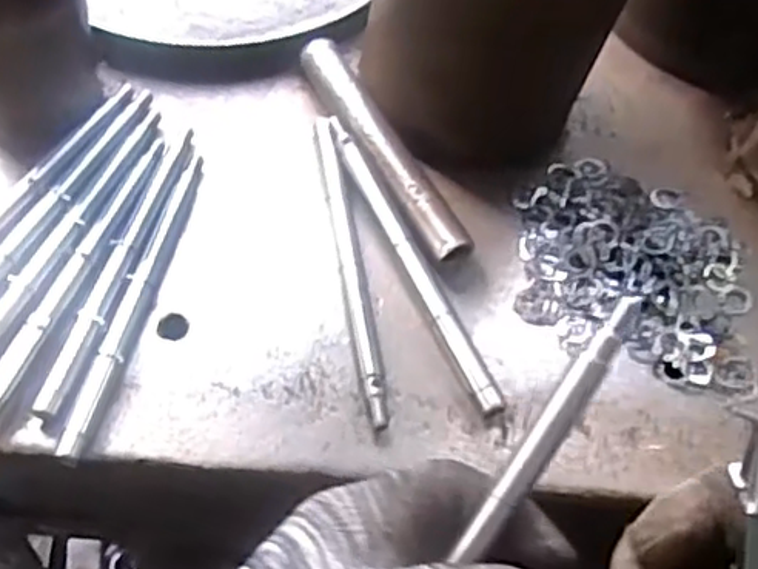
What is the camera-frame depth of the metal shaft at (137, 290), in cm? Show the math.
Opposite edges: (202, 159), (67, 459)
Real size across the line of sight ≈ 14.8 cm
Apparent size = √((202 - 67)² + (459 - 159)²) = 329 px
Focal length ≈ 920 px
Distance = focal length · real size / apparent size = 920 · 14.8 / 329 = 41.4 cm
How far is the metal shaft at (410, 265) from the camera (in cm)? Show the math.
Opposite edges: (331, 118), (496, 416)
Real size across the line of sight ≈ 15.8 cm
Apparent size = √((496 - 331)² + (416 - 118)²) = 341 px
Distance = focal length · real size / apparent size = 920 · 15.8 / 341 = 42.6 cm
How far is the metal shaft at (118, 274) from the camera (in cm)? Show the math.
Opposite edges: (186, 133), (43, 419)
Real size across the line of sight ≈ 14.7 cm
Apparent size = √((186 - 43)² + (419 - 133)²) = 320 px
Distance = focal length · real size / apparent size = 920 · 14.7 / 320 = 42.3 cm
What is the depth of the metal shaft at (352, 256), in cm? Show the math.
Opposite edges: (321, 117), (380, 432)
Real size across the line of sight ≈ 14.9 cm
Apparent size = √((380 - 321)² + (432 - 117)²) = 320 px
Distance = focal length · real size / apparent size = 920 · 14.9 / 320 = 42.8 cm
